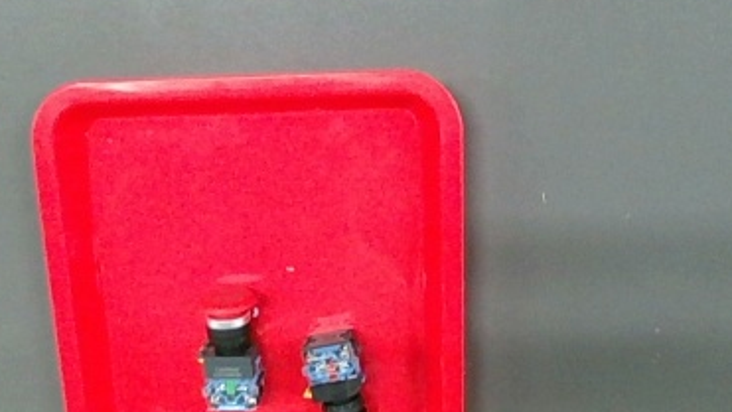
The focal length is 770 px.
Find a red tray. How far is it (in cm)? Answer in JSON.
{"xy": [302, 188], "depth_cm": 49.8}
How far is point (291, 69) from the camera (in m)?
0.48
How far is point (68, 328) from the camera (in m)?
0.51
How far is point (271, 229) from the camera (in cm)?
50.6
